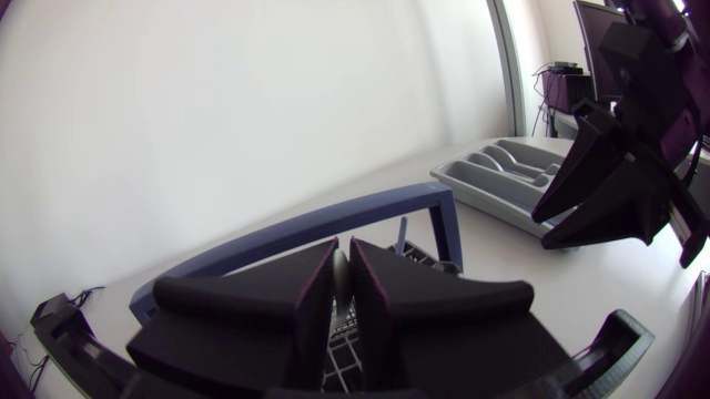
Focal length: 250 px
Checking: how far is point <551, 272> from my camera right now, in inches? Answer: Approximately 10 inches
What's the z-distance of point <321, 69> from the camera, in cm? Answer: Approximately 64 centimeters
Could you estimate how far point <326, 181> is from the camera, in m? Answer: Approximately 0.73 meters
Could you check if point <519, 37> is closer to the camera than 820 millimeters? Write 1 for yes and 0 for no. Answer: 0
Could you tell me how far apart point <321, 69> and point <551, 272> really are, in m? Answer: Approximately 0.68 meters
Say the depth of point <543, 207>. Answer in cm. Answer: Approximately 13 centimeters
